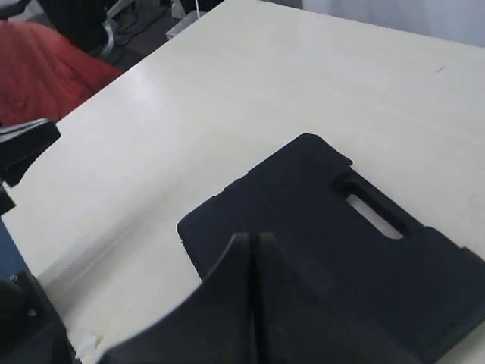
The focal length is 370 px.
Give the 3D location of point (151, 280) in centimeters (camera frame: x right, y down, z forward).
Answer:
(-11.8, 14.8, 49.3)

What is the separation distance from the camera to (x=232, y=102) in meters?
0.698

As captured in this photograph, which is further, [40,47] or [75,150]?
[40,47]

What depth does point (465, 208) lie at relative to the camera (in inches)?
17.03

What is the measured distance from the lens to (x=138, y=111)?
76.7 centimetres

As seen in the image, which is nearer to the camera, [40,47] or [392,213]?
[392,213]

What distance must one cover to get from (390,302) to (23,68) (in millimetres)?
1300

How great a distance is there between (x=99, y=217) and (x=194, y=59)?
0.424 m

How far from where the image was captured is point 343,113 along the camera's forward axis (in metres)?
0.593

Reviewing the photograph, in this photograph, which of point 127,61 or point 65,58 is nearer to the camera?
point 65,58

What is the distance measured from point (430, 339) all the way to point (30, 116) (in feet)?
4.224

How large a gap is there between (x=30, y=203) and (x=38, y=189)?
0.031 metres

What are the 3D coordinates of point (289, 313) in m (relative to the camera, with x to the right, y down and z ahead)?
(0.009, 0.028, 0.072)

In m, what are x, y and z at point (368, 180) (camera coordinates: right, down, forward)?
(0.166, 0.018, 0.495)

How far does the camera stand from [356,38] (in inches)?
28.31

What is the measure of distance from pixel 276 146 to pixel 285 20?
394 mm

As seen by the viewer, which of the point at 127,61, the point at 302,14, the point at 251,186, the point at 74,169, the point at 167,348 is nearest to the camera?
the point at 167,348

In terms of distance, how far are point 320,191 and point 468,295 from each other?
7.07 inches

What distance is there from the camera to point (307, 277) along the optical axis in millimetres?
388

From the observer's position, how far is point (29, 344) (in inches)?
18.73

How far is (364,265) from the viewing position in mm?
380

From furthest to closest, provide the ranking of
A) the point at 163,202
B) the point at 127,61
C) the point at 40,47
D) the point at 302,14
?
1. the point at 127,61
2. the point at 40,47
3. the point at 302,14
4. the point at 163,202

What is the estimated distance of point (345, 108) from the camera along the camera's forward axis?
0.600 m
